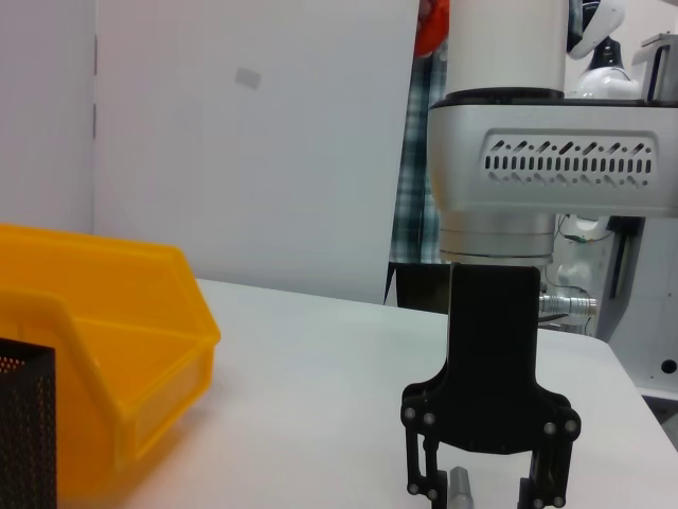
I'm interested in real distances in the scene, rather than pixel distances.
Measured point to point, pixel (168, 425) and pixel (78, 420) are 0.067 m apart.
Between pixel (307, 274) and pixel (440, 68), the distance is 0.438 m.
Looking at pixel (49, 182) and pixel (78, 420), the camera sits closer to pixel (78, 420).
Of pixel (307, 274) and pixel (440, 68), the one farther from the camera is pixel (440, 68).
Straight-line distance, pixel (49, 182) to pixel (410, 169): 0.594 m.
The depth of pixel (66, 368) is 0.320 m.
Between pixel (168, 425) and pixel (410, 169), the lens is nearest to pixel (168, 425).
